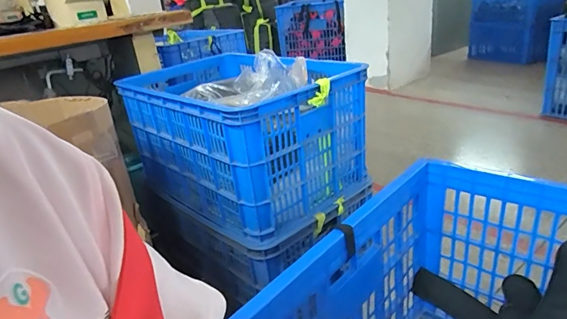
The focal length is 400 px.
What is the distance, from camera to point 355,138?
38.86 inches

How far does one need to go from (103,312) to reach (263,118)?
1.883 ft

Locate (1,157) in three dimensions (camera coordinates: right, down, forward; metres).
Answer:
(-0.134, -0.001, 0.190)

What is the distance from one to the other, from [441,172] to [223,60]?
0.793 meters

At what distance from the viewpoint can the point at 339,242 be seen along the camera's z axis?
65.7 cm

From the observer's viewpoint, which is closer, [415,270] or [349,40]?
[415,270]

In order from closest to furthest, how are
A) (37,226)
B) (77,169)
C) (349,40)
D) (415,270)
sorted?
1. (37,226)
2. (77,169)
3. (415,270)
4. (349,40)

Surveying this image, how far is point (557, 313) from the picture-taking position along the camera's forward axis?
0.727 m

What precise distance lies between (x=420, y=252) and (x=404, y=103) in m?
1.560

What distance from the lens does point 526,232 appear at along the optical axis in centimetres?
77.4

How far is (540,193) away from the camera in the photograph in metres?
0.731

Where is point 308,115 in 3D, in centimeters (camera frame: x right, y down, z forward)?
(5.3, -9.2, 84.4)

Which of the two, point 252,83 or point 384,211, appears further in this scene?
point 252,83

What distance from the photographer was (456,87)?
2.707 meters

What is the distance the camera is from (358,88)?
0.928 m

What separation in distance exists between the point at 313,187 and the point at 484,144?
130.0 centimetres

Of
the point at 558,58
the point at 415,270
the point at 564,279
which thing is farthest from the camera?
the point at 558,58

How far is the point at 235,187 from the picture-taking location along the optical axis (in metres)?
0.824

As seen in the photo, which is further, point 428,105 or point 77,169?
point 428,105

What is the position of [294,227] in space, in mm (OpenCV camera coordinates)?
(25, 151, 895)

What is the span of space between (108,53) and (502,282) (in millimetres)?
1256

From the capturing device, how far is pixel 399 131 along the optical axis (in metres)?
2.086

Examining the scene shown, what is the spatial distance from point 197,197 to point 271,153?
29.1cm
